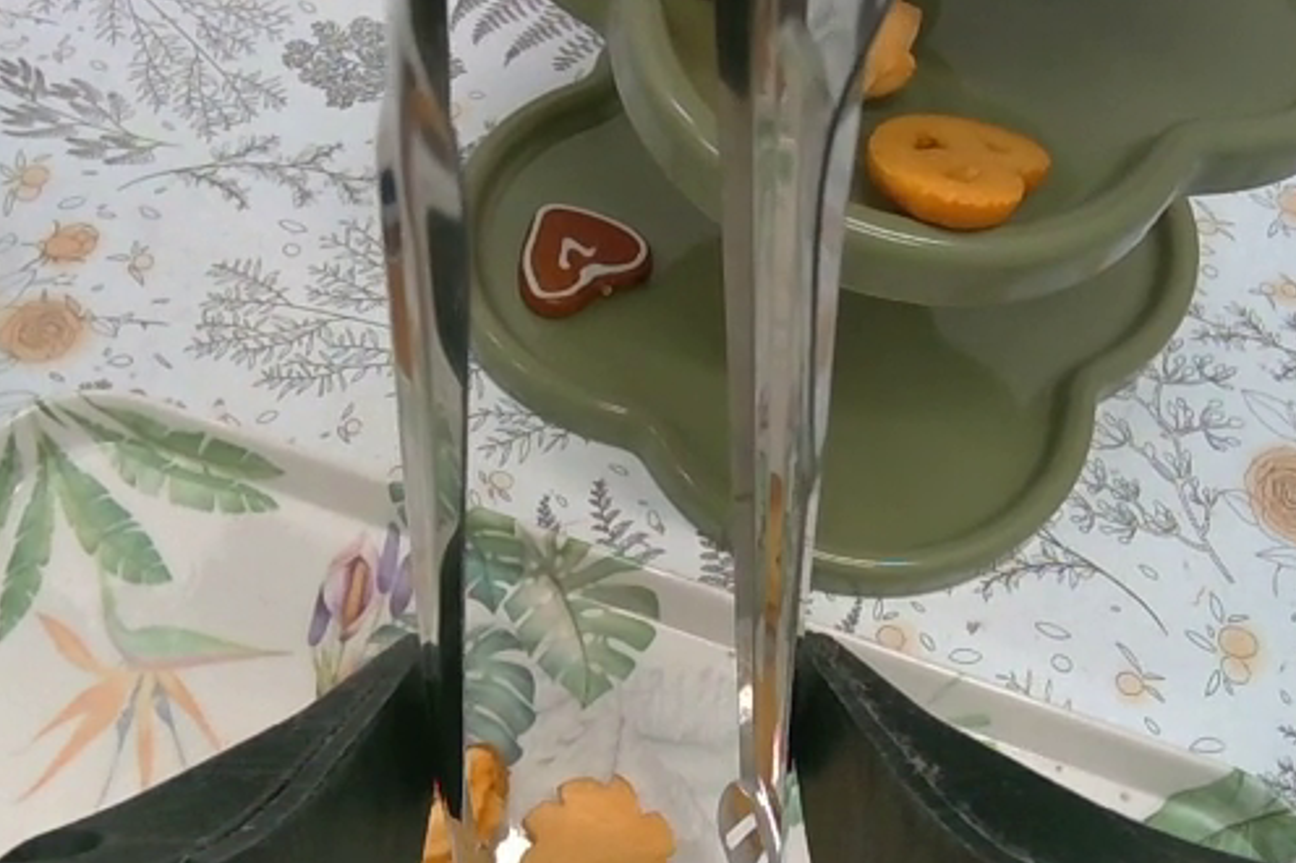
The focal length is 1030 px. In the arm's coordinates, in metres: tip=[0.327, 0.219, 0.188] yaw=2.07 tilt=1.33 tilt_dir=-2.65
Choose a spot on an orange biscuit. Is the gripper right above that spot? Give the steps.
Orange biscuit: pixel (599, 861)
Spot straight below the gripper: (607, 836)
Error right in the picture ≈ -0.002 m
Error up in the picture ≈ -0.007 m
Picture right, in the arm's axes = (cos(yaw), sin(yaw)) = (cos(2.07), sin(2.07)) = (-0.479, 0.878)
Picture up, in the arm's axes = (-sin(yaw), cos(yaw)) = (-0.878, -0.479)
Move = error right × picture right + error up × picture up = -0.002 × (-0.479, 0.878) + (-0.007) × (-0.878, -0.479) = (0.007, 0.002) m
Target = tip + move = (0.327, 0.219) + (0.007, 0.002) = (0.334, 0.221) m
Distance to move = √(0.007² + 0.002²) = 0.007 m
Lined up (within 0.02 m)? 0.007 < 0.02, so yes
